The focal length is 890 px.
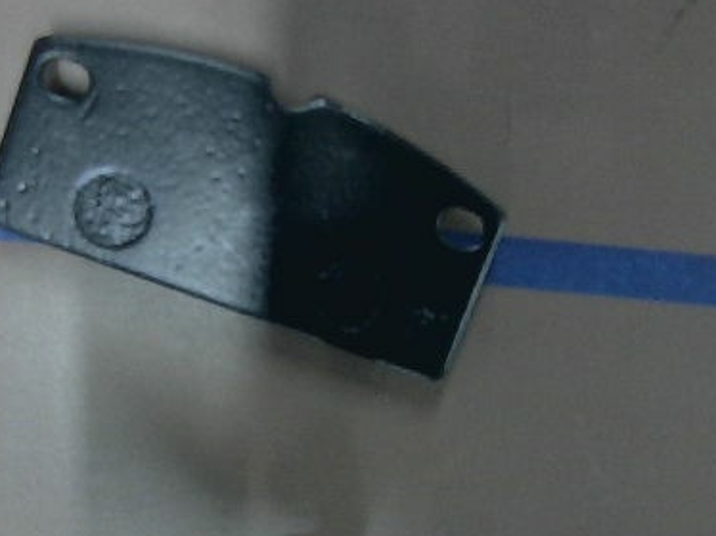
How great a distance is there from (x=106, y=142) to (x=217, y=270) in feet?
0.10

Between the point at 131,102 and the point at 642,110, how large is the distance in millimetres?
95

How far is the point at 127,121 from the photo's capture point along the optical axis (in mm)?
156

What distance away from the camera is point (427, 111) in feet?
0.56

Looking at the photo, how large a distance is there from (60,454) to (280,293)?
5.7 centimetres

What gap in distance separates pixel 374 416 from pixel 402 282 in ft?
0.10

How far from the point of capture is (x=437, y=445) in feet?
0.59

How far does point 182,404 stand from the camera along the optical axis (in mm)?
173

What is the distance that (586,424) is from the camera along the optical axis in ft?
0.59

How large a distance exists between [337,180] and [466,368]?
4.7 cm

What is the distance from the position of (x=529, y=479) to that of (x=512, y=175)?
62 millimetres

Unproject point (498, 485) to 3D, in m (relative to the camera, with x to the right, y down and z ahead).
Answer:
(0.029, 0.045, 0.181)

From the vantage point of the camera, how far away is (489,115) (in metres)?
0.17

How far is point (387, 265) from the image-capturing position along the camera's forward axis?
163 millimetres

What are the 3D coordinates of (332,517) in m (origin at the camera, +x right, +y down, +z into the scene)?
(-0.005, 0.051, 0.179)

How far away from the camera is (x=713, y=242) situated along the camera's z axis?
178mm

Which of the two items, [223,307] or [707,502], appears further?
[707,502]

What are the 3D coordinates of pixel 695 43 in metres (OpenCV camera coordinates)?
(0.063, -0.042, 0.173)

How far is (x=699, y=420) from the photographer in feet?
0.60
